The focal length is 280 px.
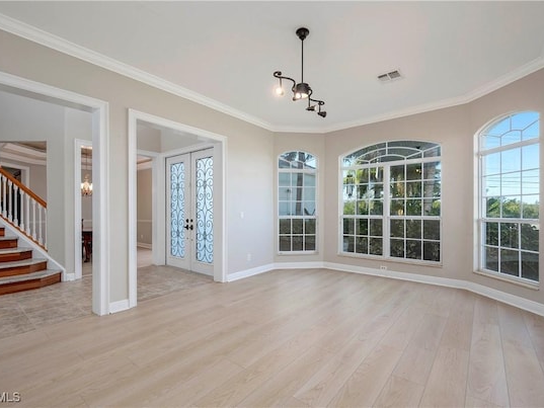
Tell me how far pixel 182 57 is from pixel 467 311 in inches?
179

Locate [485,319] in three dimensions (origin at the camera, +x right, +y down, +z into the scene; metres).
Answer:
(2.44, 1.32, 3.11)

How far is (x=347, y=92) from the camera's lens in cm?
413

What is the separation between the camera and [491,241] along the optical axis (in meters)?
3.99

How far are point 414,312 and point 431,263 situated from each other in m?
1.59

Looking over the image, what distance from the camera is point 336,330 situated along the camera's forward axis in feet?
9.37

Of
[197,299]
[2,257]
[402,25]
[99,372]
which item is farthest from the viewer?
[2,257]

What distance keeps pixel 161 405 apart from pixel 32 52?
3.38 m

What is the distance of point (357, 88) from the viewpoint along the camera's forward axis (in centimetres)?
398

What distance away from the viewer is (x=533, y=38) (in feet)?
9.09

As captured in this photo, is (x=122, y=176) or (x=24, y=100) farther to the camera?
(x=24, y=100)

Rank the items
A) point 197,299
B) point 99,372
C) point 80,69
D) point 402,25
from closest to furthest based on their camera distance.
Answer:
point 99,372 → point 402,25 → point 80,69 → point 197,299

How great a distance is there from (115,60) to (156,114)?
0.73m

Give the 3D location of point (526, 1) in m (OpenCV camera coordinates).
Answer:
(2.11, -1.68, 2.26)

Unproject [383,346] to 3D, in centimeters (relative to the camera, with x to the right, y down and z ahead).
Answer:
(102, 130, 251)

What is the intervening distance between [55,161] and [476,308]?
6906mm

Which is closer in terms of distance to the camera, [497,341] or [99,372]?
[99,372]

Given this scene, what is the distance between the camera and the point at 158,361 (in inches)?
90.7

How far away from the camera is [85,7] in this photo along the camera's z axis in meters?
2.46

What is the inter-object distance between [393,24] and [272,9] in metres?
1.15

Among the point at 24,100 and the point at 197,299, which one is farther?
the point at 24,100

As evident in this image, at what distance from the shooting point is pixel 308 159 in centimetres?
596

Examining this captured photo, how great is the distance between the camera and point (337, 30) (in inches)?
106
